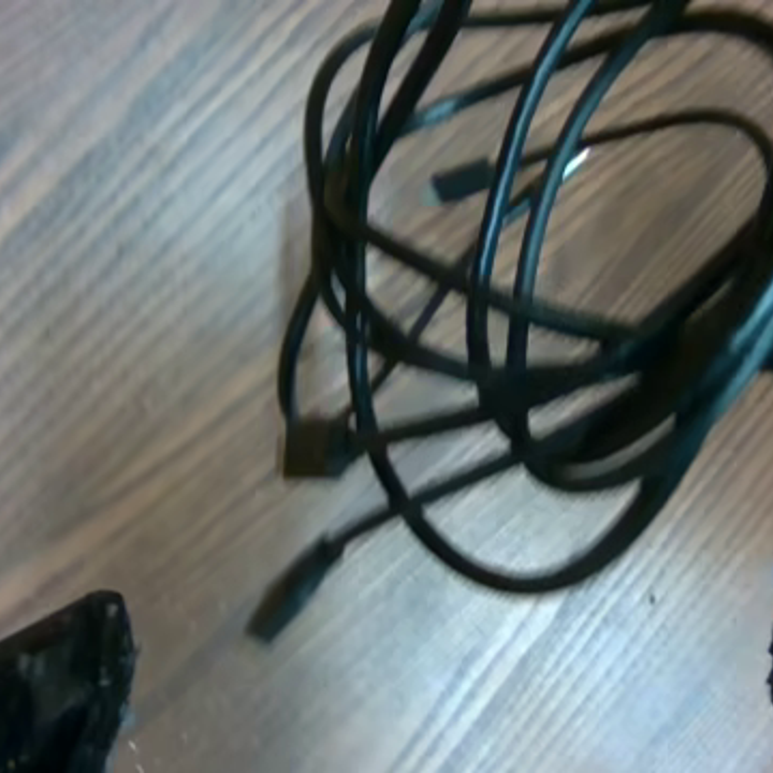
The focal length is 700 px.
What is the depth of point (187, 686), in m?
0.284
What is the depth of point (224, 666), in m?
0.287
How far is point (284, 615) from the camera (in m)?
0.293
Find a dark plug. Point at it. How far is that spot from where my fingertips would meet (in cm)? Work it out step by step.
Where the fingertips would meet: pixel (456, 634), depth ≈ 9.5 cm
Dark plug: pixel (297, 582), depth ≈ 29.3 cm
Ahead = object depth - fingertip depth = 29.3 - 9.5 = 19.8 cm
Right of the fingertips ≈ -6.9 cm
Down from the fingertips ≈ 4.8 cm
Total distance = √(ahead² + right² + down²) = √(19.8² + (-6.9)² + 4.8²) = 21.5 cm
